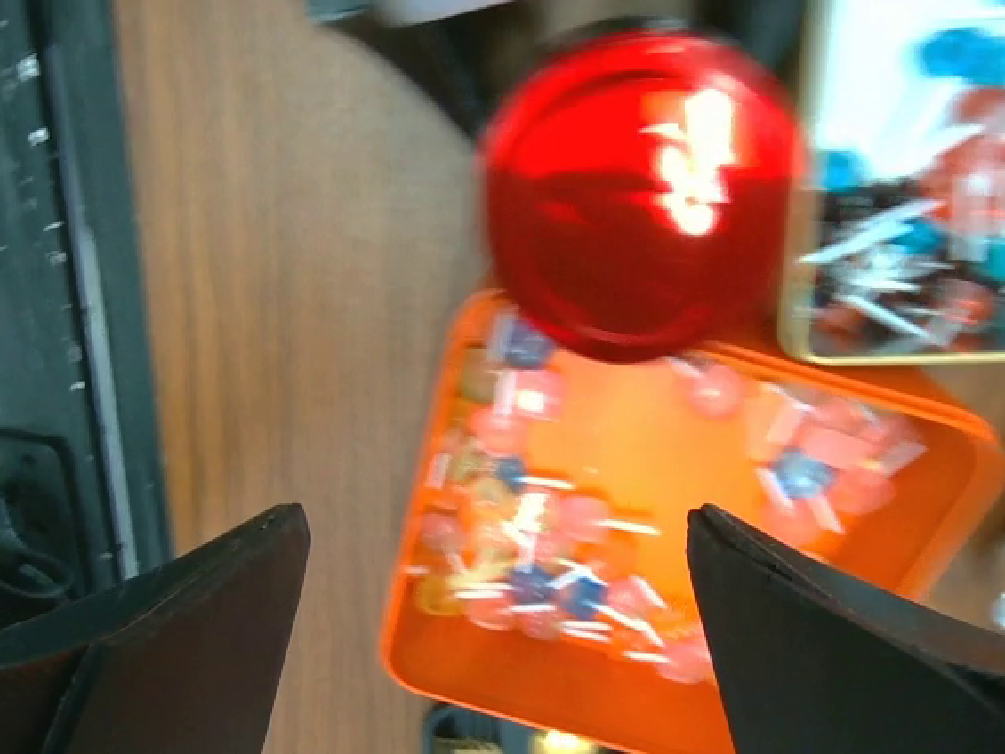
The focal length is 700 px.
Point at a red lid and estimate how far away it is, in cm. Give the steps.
Pixel: (641, 157)
Edge pixels: (486, 195), (787, 195)
Span in pixels = 787 - 486 = 301 px
Real span ≈ 5.5 cm
Distance = focal length · real span / span in pixels = 700 · 5.5 / 301 = 12.8 cm
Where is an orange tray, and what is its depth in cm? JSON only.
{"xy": [660, 459], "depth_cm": 29.9}
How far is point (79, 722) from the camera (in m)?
0.070
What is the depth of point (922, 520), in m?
0.255
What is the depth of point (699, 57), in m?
0.118
